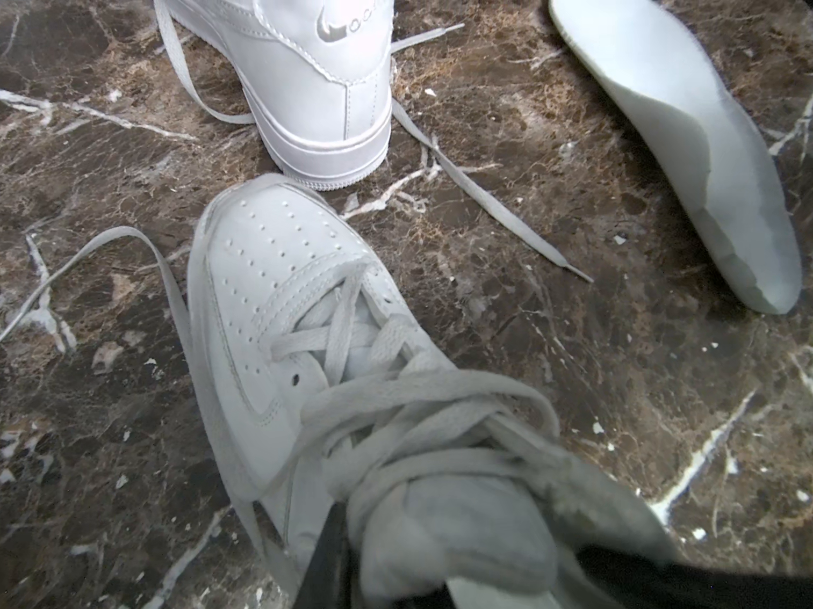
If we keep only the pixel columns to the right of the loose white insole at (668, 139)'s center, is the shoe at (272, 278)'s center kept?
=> no
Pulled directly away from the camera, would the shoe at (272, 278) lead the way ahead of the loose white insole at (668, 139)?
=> no
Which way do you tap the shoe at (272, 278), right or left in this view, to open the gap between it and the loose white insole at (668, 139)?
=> left
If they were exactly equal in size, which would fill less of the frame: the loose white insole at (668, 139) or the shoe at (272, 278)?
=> the loose white insole
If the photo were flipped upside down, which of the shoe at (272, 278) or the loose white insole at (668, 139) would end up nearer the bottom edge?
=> the loose white insole
